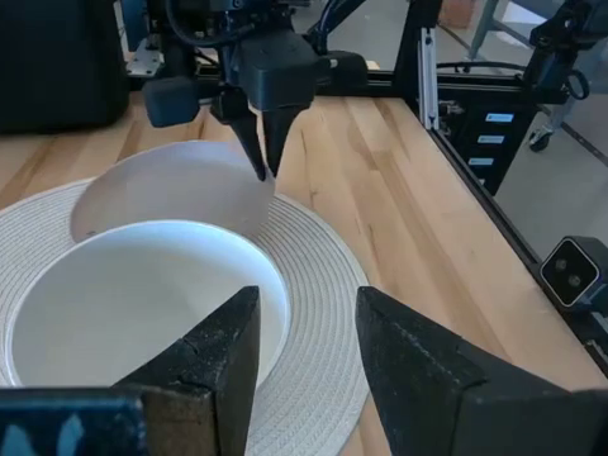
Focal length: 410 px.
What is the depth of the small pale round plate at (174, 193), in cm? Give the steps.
True size ≈ 18.8 cm
Edge pixels: (83, 192), (274, 187)
Size in pixels = √((274 - 83)² + (192 - 187)²) = 191 px
Distance = focal length · true size / size in pixels = 410 · 18.8 / 191 = 40.4 cm
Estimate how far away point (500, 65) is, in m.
0.73
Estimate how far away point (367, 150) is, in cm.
53.1
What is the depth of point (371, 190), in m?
0.46
